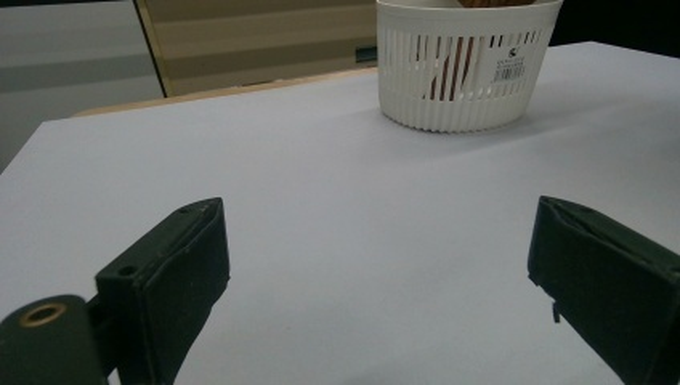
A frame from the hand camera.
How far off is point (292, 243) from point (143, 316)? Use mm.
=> 140 millimetres
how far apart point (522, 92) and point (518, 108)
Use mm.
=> 16 millimetres
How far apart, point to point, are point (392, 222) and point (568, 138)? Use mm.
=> 195 millimetres
